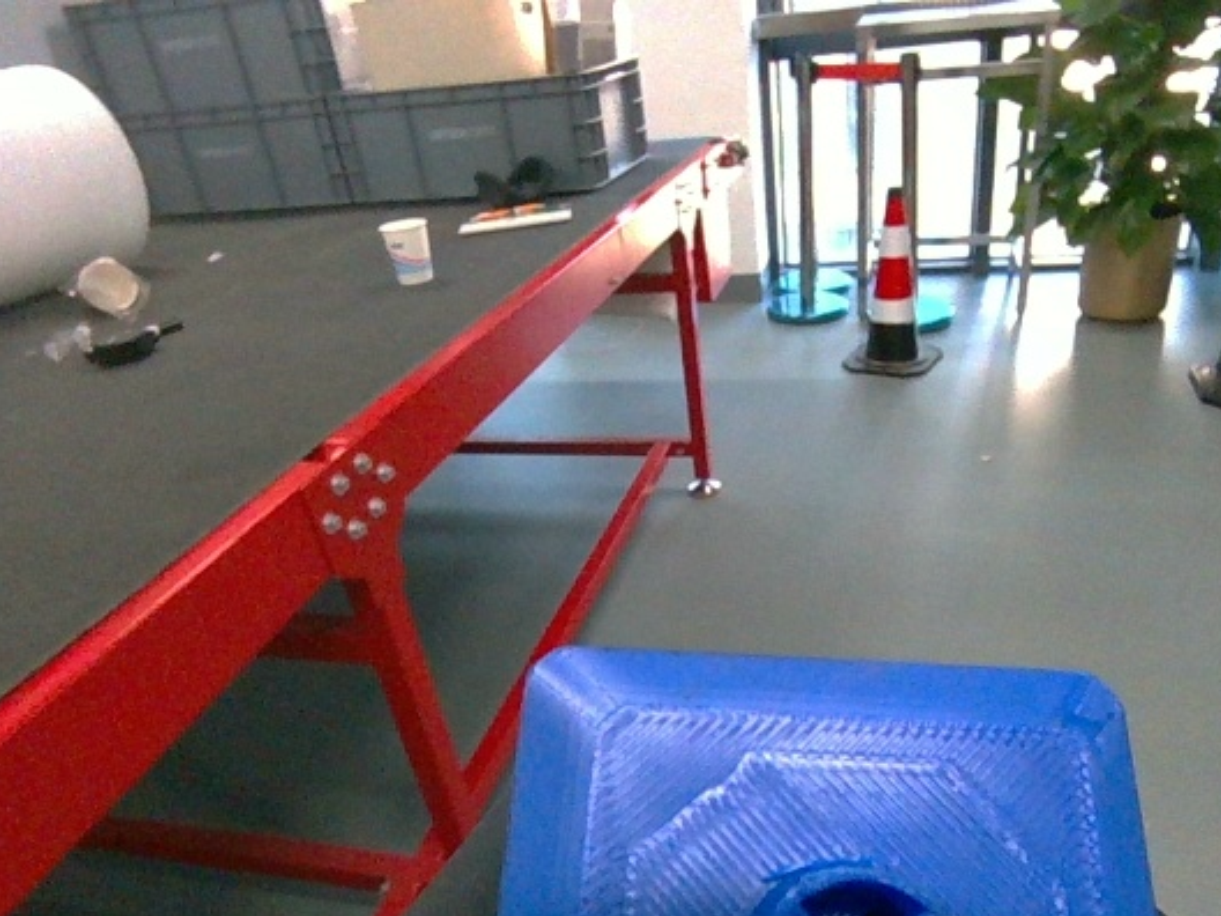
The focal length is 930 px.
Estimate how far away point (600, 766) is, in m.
0.066
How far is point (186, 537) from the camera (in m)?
0.770
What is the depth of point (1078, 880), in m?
0.064
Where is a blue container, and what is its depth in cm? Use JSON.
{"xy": [803, 880], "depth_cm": 6.2}
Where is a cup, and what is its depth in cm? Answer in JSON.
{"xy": [408, 237], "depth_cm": 141.2}
